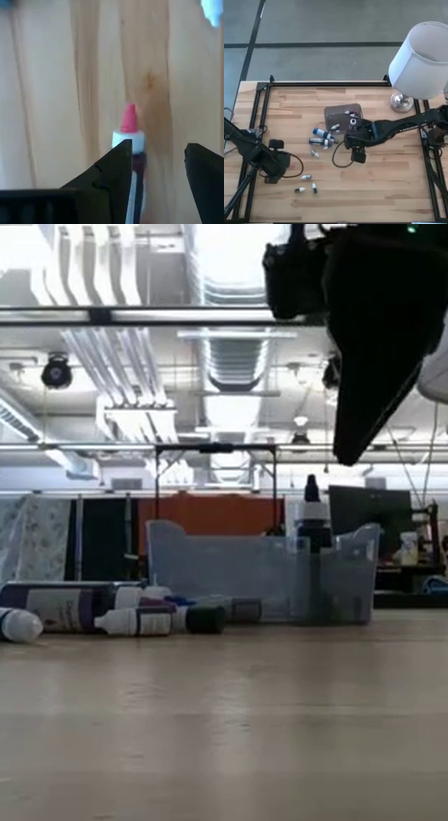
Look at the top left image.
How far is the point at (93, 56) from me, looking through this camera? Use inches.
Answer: 7.5
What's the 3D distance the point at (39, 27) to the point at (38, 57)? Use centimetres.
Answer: 2.7
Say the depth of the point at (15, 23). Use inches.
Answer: 7.8
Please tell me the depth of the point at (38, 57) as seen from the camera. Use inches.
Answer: 7.8
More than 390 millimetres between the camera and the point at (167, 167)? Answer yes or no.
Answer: no
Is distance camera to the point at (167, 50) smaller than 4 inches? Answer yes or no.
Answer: no
